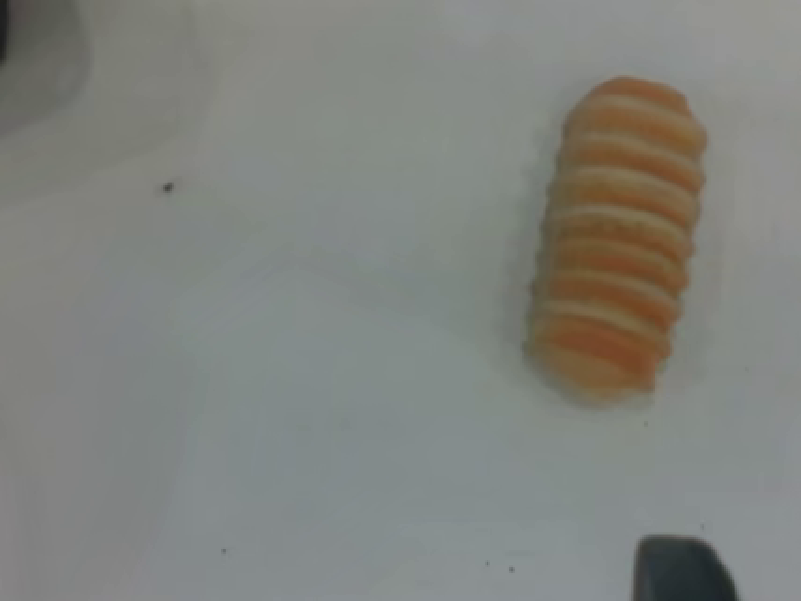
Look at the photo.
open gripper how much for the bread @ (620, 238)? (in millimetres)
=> 65 millimetres
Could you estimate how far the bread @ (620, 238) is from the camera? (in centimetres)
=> 48.4 centimetres
